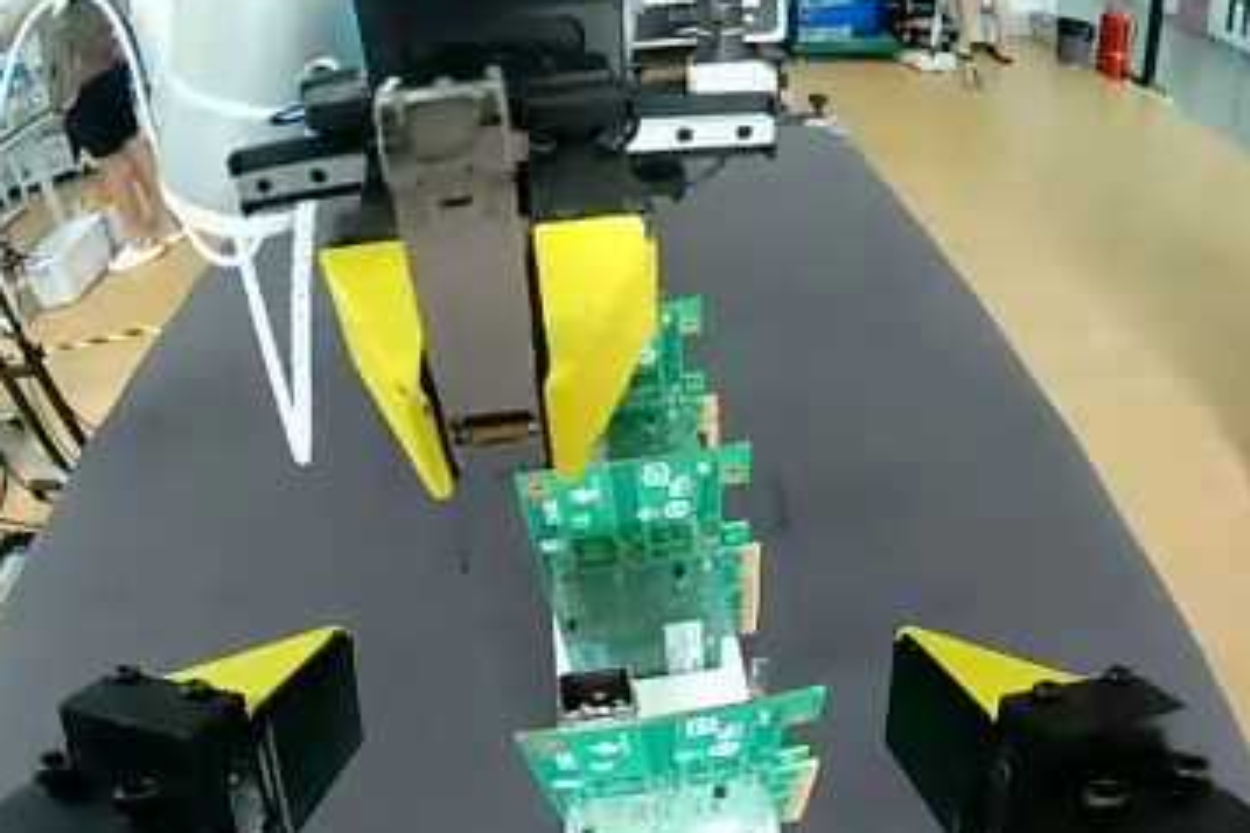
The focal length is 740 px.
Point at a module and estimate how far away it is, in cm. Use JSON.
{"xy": [460, 197], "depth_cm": 8.0}
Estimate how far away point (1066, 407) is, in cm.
143.1
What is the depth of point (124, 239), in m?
2.608
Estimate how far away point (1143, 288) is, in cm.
175.0
